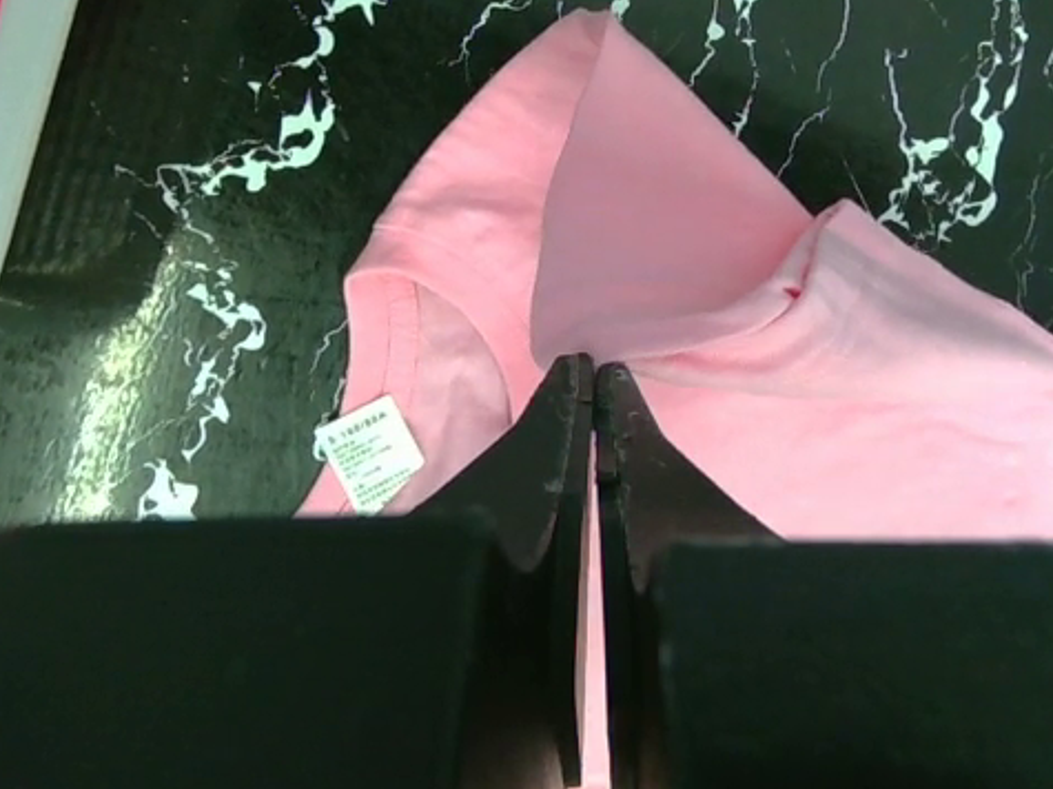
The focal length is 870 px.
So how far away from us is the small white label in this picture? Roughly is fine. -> From the viewpoint of this photo, the small white label is 13in away.
